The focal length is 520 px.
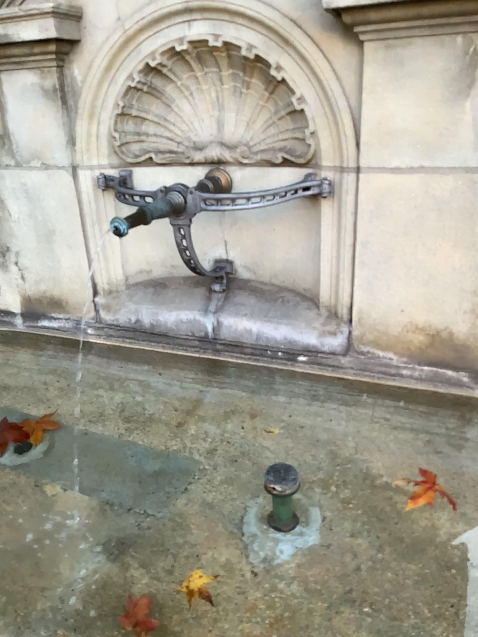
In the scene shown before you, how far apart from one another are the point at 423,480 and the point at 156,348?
101 cm

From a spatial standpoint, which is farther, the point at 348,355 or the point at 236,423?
the point at 236,423

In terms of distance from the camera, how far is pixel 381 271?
1462 millimetres

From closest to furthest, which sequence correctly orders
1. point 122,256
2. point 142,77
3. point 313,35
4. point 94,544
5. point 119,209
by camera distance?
point 94,544 → point 313,35 → point 142,77 → point 119,209 → point 122,256

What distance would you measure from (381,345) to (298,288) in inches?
12.4

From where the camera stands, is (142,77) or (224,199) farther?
(142,77)

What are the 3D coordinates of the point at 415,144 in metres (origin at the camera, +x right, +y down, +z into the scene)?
(0.44, -0.42, 1.30)

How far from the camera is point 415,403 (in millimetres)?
1587

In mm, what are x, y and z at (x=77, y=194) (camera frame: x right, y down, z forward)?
(-544, -398, 1759)

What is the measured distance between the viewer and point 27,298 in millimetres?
2020

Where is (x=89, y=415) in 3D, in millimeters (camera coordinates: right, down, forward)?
(-567, 398, 1988)

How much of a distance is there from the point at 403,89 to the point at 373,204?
29 centimetres

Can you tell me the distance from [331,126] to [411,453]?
0.90m

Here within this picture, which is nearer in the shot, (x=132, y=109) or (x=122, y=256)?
(x=132, y=109)

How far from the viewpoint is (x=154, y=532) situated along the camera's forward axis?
3.62 feet

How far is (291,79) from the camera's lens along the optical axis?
1.40 metres

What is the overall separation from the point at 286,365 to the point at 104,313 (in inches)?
27.4

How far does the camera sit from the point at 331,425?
1.57 metres

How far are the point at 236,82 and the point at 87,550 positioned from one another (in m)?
1.27

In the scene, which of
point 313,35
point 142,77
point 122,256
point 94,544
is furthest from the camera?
point 122,256

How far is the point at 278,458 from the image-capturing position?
1.50m

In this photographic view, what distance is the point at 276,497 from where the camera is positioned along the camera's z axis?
3.86 ft

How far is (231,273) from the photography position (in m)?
1.79
